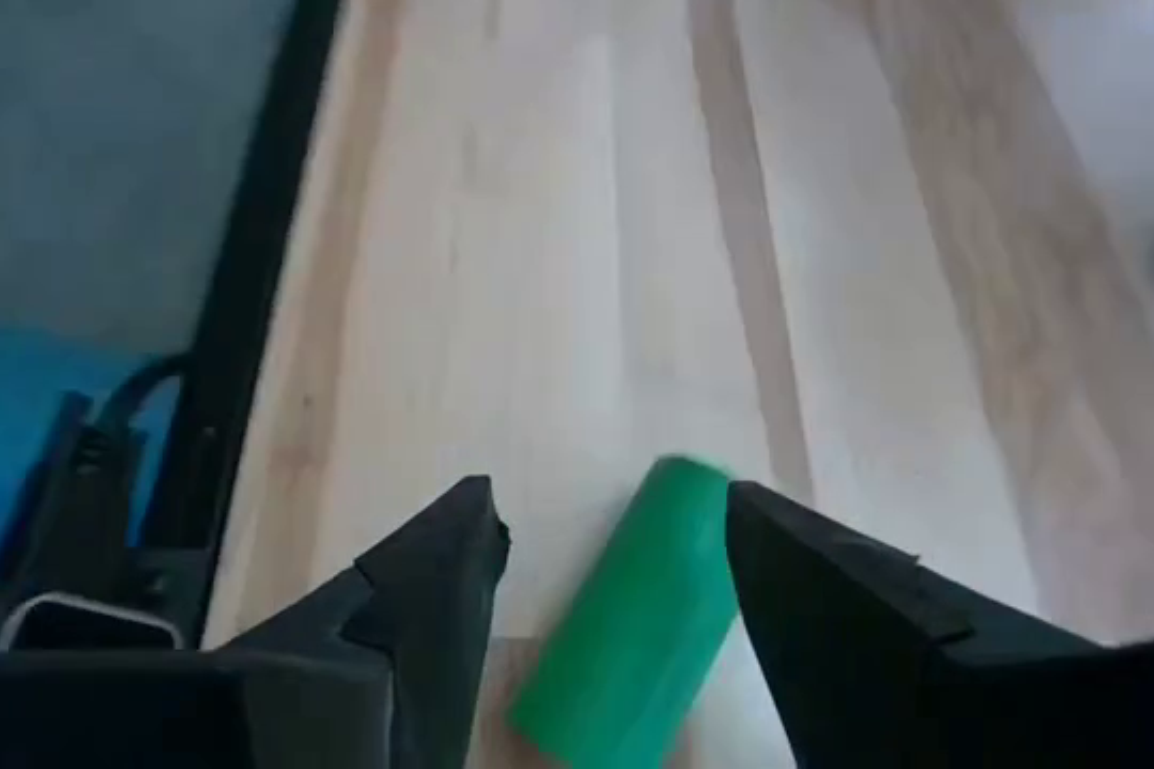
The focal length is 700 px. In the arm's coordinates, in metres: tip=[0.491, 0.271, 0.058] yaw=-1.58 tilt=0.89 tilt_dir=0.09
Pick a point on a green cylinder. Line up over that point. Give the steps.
Green cylinder: at (635, 609)
Going straight down, the gripper lands at: (619, 556)
Error right in the picture ≈ 0.003 m
Error up in the picture ≈ -0.010 m
Picture right, in the arm's axes = (cos(yaw), sin(yaw)) = (cos(-1.58), sin(-1.58)) = (-0.009, -1.000)
Picture up, in the arm's axes = (-sin(yaw), cos(yaw)) = (1.000, -0.009)
Move = error right · picture right + error up · picture up = 0.003 · (-0.009, -1.000) + (-0.010) · (1.000, -0.009) = (-0.010, -0.003) m
Goal = tip + move = (0.491, 0.271) + (-0.010, -0.003) = (0.481, 0.268) m
Length of the move = √((-0.010)² + (-0.003)²) = 0.010 m
Lined up to begin with (within 0.02 m)? 0.010 < 0.02, so yes
